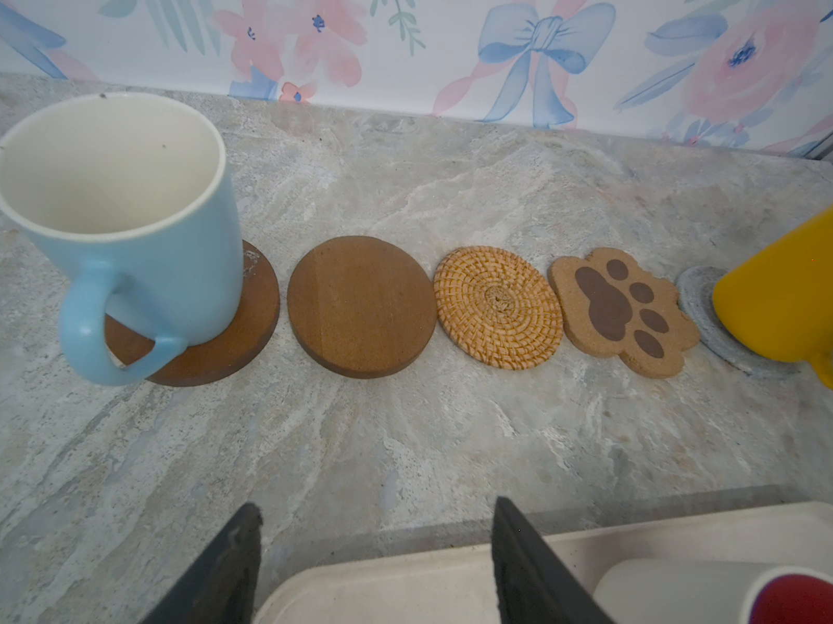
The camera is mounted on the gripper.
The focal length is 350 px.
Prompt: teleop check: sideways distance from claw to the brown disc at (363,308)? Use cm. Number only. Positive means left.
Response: +0.3

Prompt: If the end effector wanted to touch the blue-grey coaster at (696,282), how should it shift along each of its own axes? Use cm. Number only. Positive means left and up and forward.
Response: (-30.2, -2.7, +23.7)

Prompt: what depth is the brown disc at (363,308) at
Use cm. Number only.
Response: 24.7

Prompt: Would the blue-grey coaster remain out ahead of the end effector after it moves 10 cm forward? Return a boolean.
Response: True

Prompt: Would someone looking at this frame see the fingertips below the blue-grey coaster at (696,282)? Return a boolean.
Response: True

